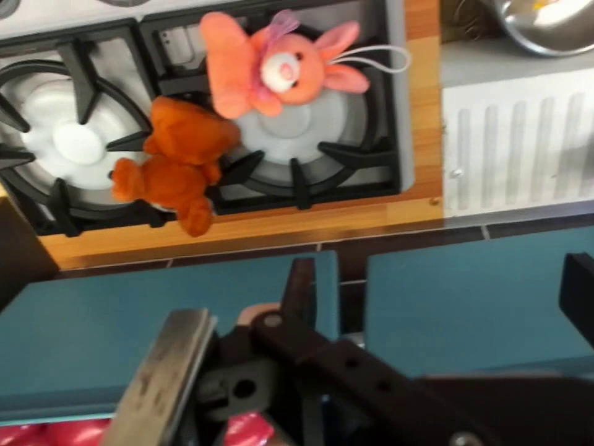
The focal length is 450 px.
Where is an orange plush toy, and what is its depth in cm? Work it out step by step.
Pixel: (181, 155)
Edges: (158, 205), (205, 109)
Span in the image = sqrt((205 - 158)^2 + (205 - 109)^2) = 107 px
True span ≈ 6.8 cm
Distance = focal length * true span / span in the image = 450 * 6.8 / 107 = 28.6 cm
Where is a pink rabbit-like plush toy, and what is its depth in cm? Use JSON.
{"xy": [286, 68], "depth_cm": 22.8}
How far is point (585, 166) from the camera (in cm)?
32.9
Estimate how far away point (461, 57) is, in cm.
33.9
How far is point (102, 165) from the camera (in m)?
0.309
